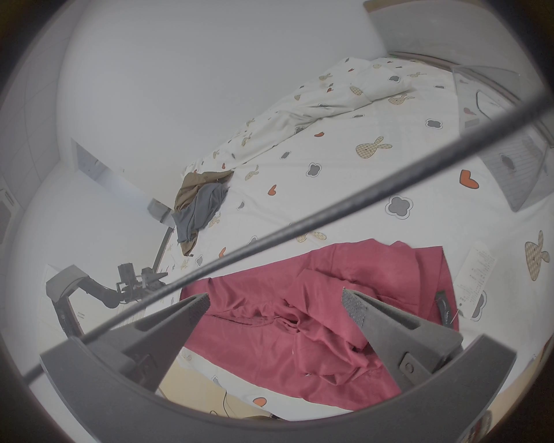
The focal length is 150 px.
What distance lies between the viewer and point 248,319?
27.1cm

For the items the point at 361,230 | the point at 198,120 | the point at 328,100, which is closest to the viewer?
the point at 361,230

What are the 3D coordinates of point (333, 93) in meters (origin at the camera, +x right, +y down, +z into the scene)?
(0.213, -0.475, 0.426)

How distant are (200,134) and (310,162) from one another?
117.4cm

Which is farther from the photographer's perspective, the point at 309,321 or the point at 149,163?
the point at 149,163

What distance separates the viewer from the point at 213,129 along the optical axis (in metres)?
1.07

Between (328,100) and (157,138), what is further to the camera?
(157,138)

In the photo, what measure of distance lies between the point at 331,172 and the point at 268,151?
0.40m

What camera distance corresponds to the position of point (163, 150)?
1.21 m

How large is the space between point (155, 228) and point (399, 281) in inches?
136.16

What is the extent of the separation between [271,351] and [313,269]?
160mm

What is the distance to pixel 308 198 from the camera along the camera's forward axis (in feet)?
1.13

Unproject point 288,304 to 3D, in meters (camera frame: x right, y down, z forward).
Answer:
(0.017, 0.118, 0.196)

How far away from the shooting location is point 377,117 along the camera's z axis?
0.33 m

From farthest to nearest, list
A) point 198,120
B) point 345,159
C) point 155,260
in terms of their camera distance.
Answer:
point 155,260, point 198,120, point 345,159

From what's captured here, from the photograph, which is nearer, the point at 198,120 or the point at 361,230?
the point at 361,230

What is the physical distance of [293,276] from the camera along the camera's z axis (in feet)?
0.84

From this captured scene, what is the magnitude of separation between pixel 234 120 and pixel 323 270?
123.2 cm

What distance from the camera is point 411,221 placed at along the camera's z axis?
183 mm

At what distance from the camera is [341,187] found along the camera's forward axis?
30.1 centimetres

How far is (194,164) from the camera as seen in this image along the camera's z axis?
1.20m

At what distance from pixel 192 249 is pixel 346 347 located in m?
0.69

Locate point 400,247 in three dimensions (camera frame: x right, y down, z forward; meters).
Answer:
(0.142, 0.029, 0.139)
